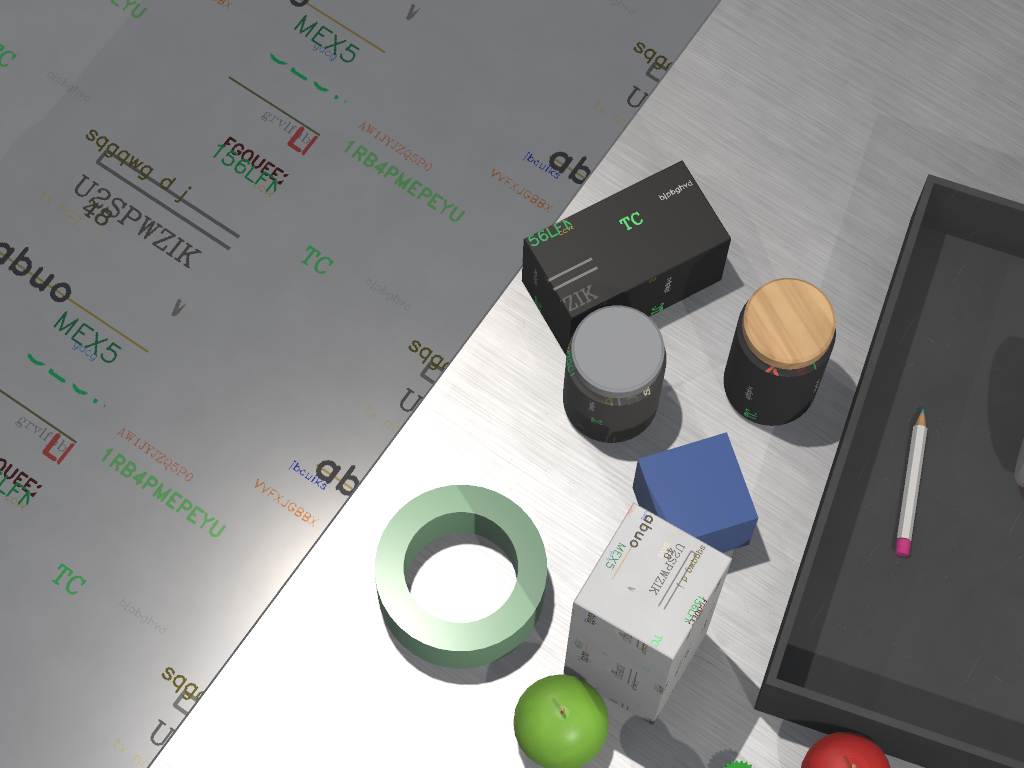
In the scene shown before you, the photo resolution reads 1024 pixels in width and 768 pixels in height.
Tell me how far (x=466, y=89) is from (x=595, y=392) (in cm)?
95.5

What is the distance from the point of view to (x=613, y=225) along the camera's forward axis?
5.678ft

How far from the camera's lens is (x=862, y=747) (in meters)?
1.636

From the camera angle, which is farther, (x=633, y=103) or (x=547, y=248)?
(x=633, y=103)

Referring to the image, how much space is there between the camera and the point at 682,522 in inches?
65.88

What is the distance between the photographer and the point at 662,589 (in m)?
1.532

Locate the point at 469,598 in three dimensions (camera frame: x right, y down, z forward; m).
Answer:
(-0.029, 0.145, 1.719)

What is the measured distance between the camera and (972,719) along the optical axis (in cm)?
169.2

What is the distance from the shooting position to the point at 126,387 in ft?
8.068

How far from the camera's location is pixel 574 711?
1.635 metres

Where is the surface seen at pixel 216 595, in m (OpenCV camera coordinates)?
(-0.279, 0.199, 2.389)

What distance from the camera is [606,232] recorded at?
172.9cm

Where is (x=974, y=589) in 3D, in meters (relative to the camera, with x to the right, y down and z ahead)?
(0.314, 0.140, 1.723)

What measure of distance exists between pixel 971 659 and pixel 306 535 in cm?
86.8

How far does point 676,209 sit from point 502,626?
0.311m

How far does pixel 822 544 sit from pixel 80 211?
1056 millimetres

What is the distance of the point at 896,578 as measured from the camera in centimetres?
172.4

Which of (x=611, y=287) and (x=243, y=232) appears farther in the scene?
(x=243, y=232)

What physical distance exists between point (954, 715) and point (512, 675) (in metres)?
0.296

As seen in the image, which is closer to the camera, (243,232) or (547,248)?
(547,248)

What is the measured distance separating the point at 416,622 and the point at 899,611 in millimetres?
329
